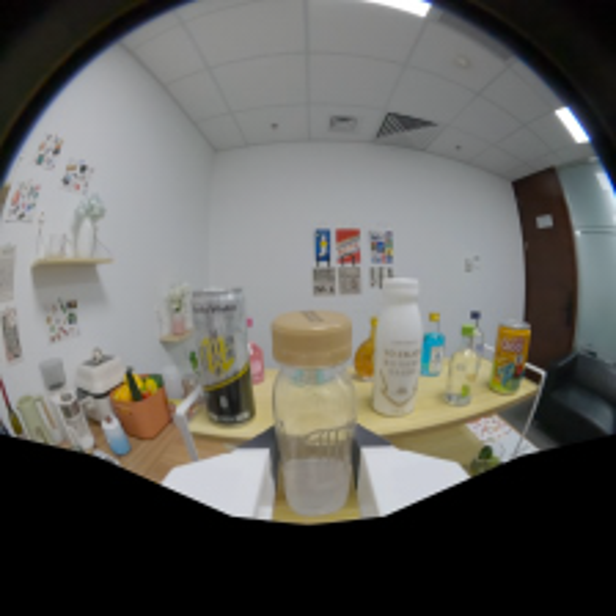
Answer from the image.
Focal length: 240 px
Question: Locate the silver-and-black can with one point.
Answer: (221, 356)

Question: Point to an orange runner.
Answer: I can't see the orange runner here.

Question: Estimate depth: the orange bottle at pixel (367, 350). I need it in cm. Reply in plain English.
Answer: It's 33.2 cm away.

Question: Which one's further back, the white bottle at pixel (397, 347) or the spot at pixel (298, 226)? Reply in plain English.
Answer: It's the spot at pixel (298, 226).

